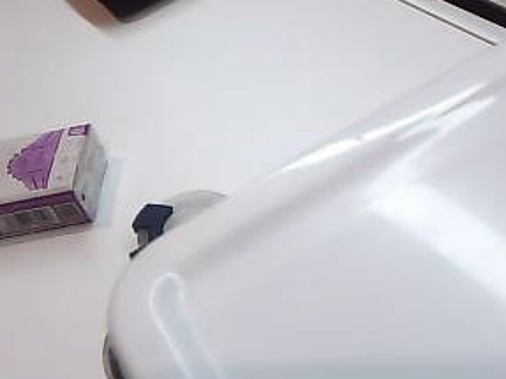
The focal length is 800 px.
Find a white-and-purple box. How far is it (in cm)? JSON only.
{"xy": [20, 185], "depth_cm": 40.2}
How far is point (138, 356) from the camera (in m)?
0.134
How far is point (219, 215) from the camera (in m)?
0.153
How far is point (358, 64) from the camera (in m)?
0.459
